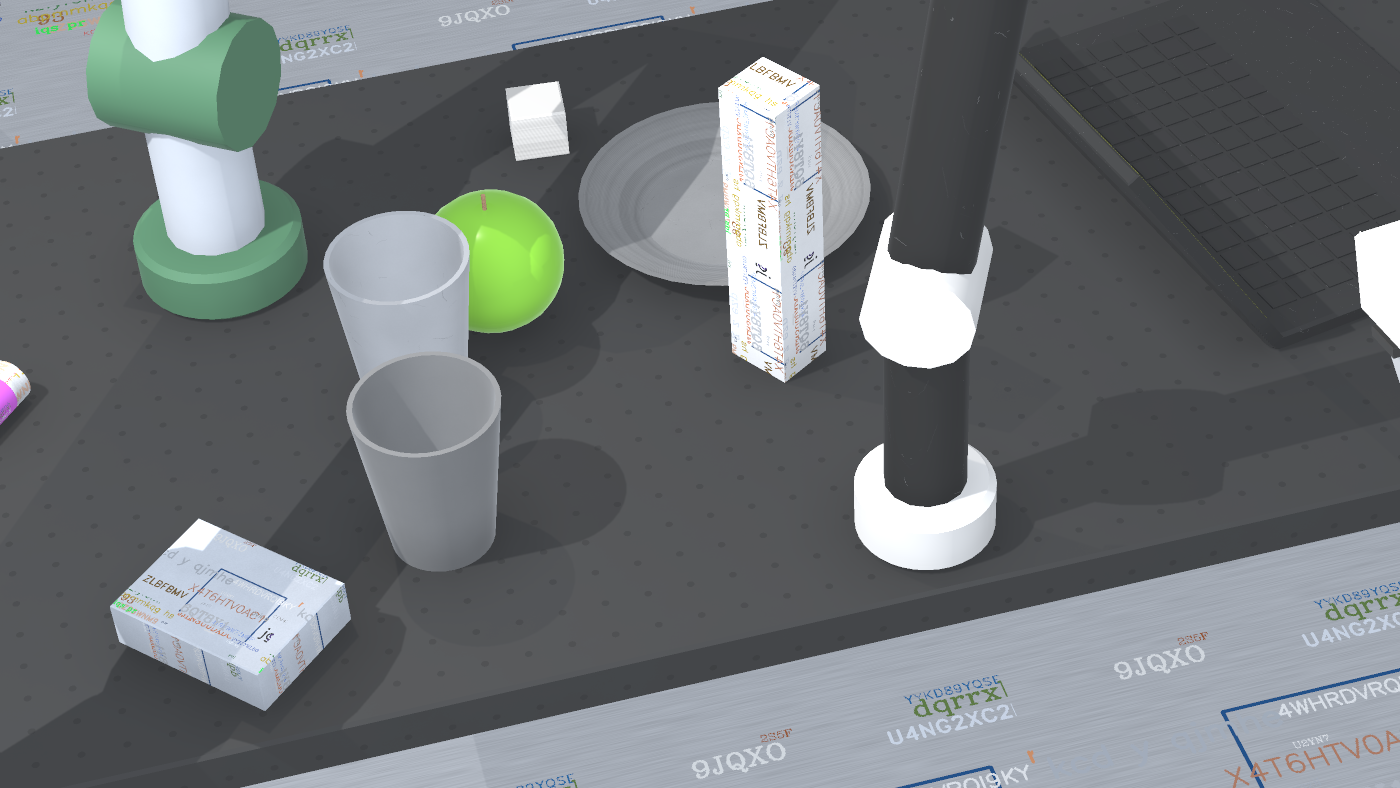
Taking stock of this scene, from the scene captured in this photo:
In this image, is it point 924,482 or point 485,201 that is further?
point 485,201

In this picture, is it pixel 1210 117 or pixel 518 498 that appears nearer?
pixel 518 498

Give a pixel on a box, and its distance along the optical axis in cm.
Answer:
[231,613], 148.4 cm

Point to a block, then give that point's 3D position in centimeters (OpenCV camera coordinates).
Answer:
(537, 121), at (-9.9, -16.6, 177.4)

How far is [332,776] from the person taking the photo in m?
2.52

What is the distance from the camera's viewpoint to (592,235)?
5.595 feet

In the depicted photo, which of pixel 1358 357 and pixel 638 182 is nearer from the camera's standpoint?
pixel 1358 357

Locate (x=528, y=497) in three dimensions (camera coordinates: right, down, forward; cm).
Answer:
(-9.3, 5.6, 157.6)

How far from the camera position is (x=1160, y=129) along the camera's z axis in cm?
176.6

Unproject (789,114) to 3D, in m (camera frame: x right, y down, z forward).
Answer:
(0.047, -0.146, 1.514)

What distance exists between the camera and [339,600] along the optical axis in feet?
4.92

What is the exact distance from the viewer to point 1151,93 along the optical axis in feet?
5.88

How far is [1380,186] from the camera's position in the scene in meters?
1.72

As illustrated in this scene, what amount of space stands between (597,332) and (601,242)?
0.197 ft

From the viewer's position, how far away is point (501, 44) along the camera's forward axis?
329.4 centimetres

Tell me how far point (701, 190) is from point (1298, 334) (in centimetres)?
36.9

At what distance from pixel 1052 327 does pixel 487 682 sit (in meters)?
0.40

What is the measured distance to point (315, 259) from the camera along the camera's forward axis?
5.684ft

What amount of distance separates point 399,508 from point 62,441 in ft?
0.78
